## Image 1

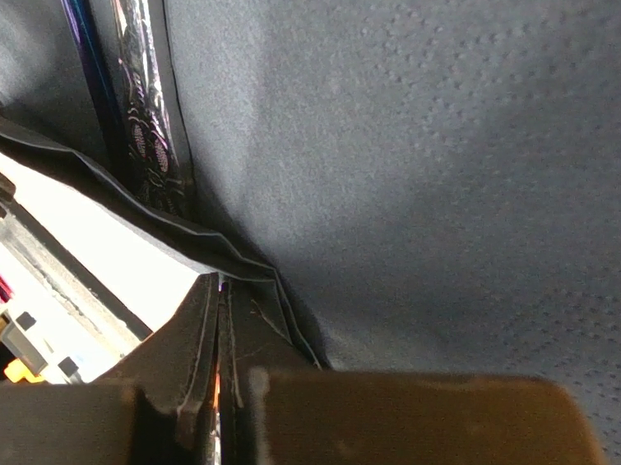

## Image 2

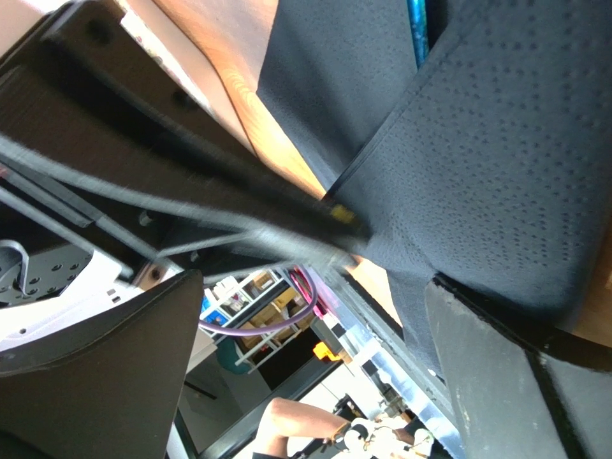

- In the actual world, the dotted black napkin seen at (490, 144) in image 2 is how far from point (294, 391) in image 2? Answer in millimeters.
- 4654 millimetres
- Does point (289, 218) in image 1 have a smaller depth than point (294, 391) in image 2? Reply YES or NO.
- YES
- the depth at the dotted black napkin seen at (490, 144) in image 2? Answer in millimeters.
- 77 millimetres
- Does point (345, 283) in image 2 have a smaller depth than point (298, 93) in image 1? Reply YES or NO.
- NO
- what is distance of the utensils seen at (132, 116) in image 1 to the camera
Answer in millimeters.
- 118 millimetres
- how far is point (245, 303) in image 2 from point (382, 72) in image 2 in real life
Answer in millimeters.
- 4875 millimetres
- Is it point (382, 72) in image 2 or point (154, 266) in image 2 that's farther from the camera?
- point (154, 266) in image 2
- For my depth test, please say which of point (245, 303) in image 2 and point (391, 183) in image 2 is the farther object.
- point (245, 303) in image 2
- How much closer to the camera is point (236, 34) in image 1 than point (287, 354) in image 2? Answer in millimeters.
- 4990 millimetres
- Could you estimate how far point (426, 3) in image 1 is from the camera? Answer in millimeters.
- 61 millimetres
